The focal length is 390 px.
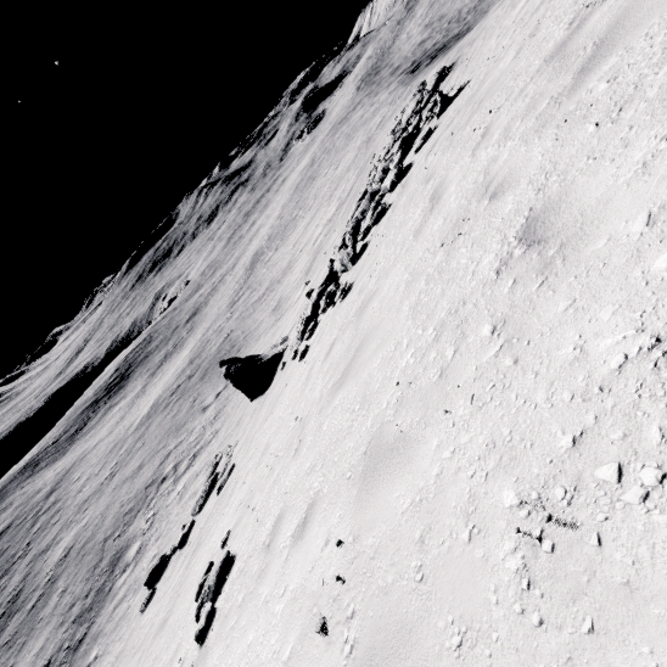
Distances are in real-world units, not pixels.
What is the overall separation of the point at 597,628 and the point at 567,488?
0.49m

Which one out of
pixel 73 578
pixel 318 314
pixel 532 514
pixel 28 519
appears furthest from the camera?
pixel 28 519

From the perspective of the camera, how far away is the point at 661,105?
252cm

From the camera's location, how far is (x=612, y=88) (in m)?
3.23

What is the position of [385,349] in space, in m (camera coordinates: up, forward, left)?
(-0.21, 4.69, -0.61)

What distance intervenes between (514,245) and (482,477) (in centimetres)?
198

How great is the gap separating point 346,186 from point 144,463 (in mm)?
25535

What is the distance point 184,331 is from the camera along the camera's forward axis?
2185 inches

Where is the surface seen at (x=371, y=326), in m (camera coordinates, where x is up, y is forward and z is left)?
(0.09, 5.89, -0.56)

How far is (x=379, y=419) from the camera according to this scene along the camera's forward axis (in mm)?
3677

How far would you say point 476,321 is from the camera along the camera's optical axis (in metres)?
3.05

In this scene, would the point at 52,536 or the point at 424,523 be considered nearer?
the point at 424,523

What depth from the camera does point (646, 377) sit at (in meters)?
1.57

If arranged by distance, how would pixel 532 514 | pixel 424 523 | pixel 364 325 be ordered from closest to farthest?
1. pixel 532 514
2. pixel 424 523
3. pixel 364 325

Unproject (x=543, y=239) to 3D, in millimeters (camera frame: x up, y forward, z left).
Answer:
(659, 2862, -1476)

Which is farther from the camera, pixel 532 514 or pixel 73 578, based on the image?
pixel 73 578

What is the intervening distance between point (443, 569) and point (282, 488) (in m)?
4.04

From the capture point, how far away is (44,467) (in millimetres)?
47608

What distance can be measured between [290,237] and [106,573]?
3101cm

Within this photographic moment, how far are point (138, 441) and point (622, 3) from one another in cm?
3166

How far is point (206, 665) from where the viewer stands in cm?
457

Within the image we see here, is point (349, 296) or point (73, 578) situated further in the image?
point (73, 578)

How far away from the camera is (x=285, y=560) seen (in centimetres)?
384
